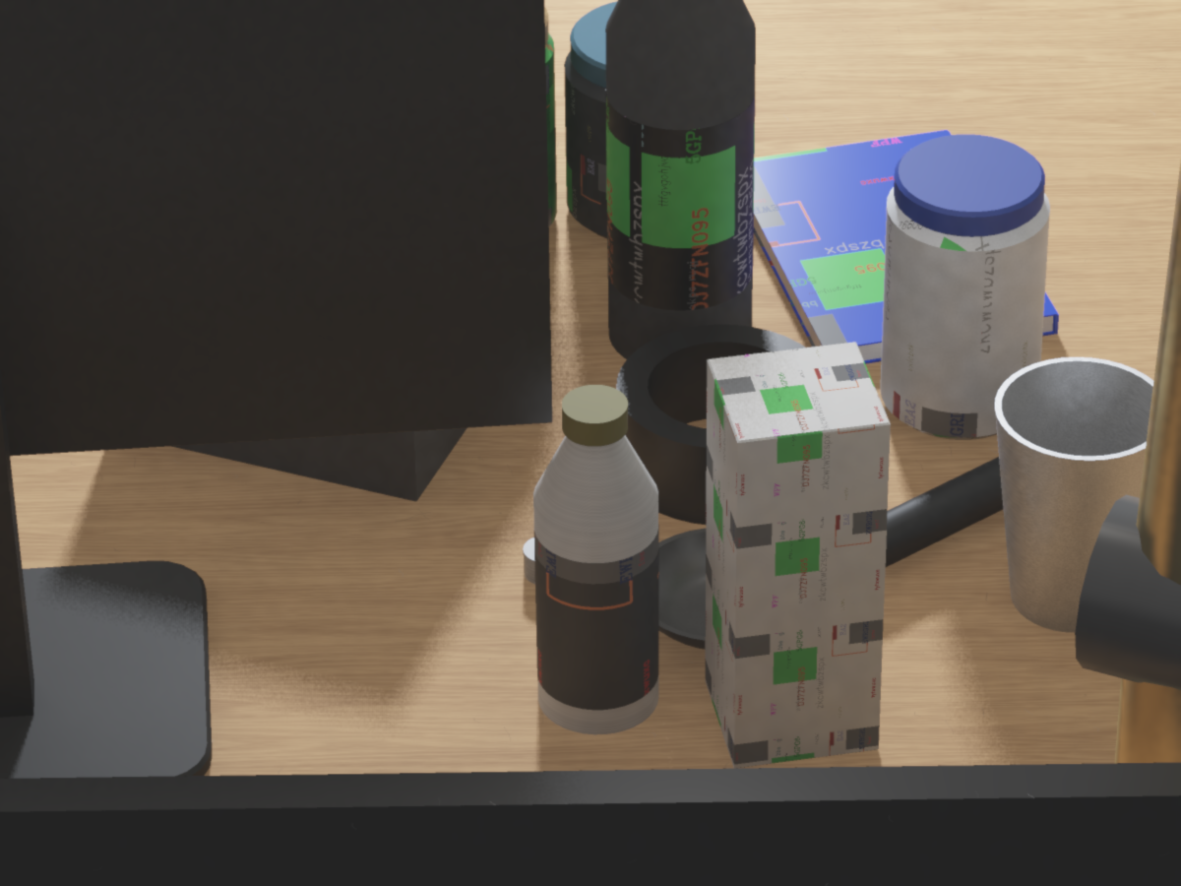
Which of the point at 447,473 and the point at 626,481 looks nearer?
the point at 626,481

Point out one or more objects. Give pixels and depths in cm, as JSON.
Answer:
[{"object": "box", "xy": [795, 552], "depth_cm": 200.8}, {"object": "cup", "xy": [1065, 474], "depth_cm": 208.8}]

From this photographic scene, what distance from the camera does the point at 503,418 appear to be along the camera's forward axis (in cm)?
205.5

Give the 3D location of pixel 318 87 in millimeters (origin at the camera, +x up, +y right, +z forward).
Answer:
(155, -118, 1941)

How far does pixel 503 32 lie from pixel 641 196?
0.352m

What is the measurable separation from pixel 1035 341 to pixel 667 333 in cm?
18.7

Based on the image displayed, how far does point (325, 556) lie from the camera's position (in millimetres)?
2211

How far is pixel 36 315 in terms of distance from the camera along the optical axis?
1.998m

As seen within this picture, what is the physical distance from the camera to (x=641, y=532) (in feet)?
6.688

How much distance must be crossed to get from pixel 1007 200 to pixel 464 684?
1.194 ft

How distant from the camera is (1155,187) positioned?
97.36 inches

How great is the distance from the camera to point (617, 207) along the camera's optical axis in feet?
7.529

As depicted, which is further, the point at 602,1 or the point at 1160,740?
the point at 602,1

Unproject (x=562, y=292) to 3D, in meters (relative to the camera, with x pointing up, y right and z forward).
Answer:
(0.080, -0.015, 2.396)

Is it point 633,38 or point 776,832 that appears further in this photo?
point 633,38

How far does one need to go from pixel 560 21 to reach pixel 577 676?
25.61 inches

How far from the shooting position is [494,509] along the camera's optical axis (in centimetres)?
224.1

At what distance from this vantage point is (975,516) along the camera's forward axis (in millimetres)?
2211
